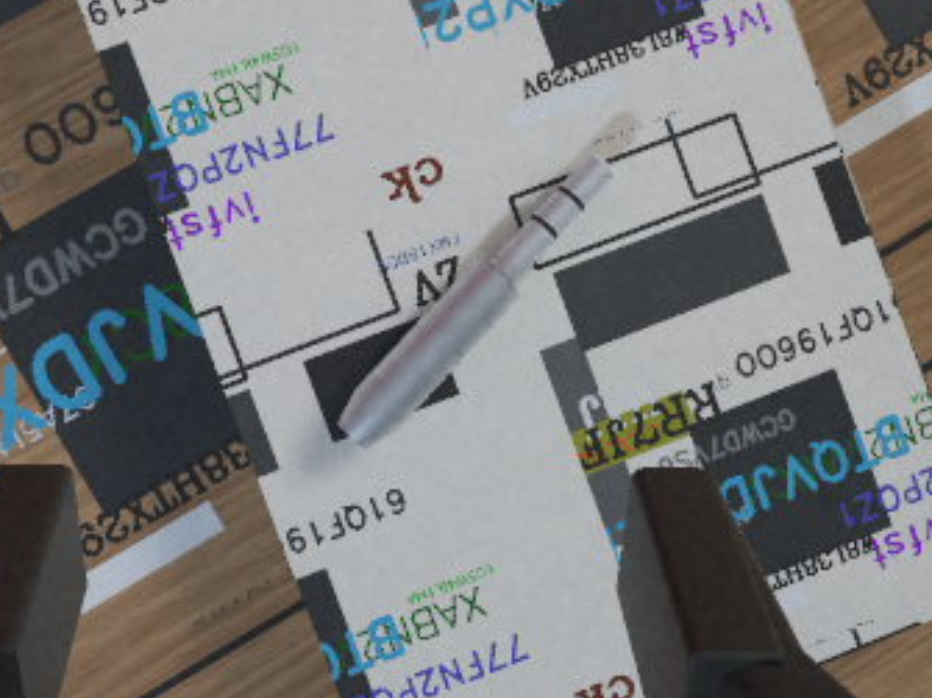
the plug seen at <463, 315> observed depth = 0.234 meters.
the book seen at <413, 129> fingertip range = 0.115 meters.
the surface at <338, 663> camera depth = 0.243 meters.
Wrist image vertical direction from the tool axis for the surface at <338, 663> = Down.
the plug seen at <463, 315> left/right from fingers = 0.021 meters to the right.
